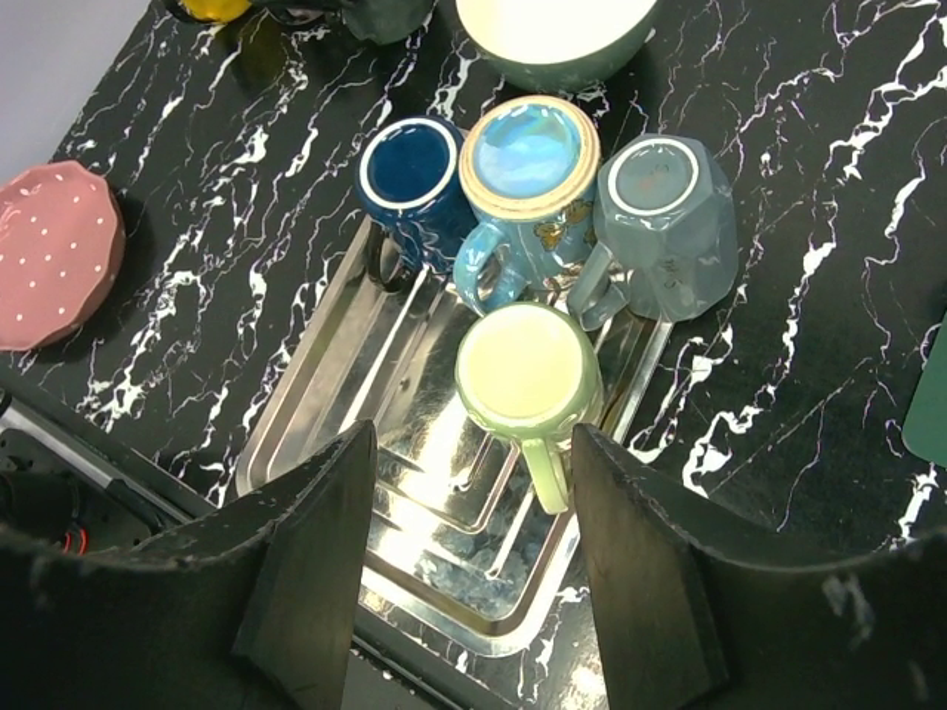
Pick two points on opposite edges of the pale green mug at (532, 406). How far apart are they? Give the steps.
True size: about 7.2 cm
Opposite edges: (496, 435), (595, 356)
Size in the image = sqrt((595 - 496)^2 + (435 - 356)^2) = 127 px
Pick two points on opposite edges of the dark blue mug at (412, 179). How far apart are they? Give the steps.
True size: about 10.4 cm
Opposite edges: (406, 119), (423, 266)
Size in the image = sqrt((423 - 406)^2 + (266 - 119)^2) = 148 px
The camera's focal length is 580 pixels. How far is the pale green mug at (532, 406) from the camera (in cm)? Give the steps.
Depth = focal length * true size / size in the image = 580 * 7.2 / 127 = 32.9 cm
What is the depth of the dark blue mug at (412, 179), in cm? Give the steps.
Depth = focal length * true size / size in the image = 580 * 10.4 / 148 = 40.8 cm
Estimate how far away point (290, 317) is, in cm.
48.4
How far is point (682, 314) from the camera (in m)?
0.38
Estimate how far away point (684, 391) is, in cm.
39.2
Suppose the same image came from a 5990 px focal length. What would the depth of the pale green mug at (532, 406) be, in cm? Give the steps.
Depth = focal length * true size / size in the image = 5990 * 7.2 / 127 = 339.6 cm
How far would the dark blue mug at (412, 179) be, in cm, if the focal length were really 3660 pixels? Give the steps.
Depth = focal length * true size / size in the image = 3660 * 10.4 / 148 = 257.2 cm
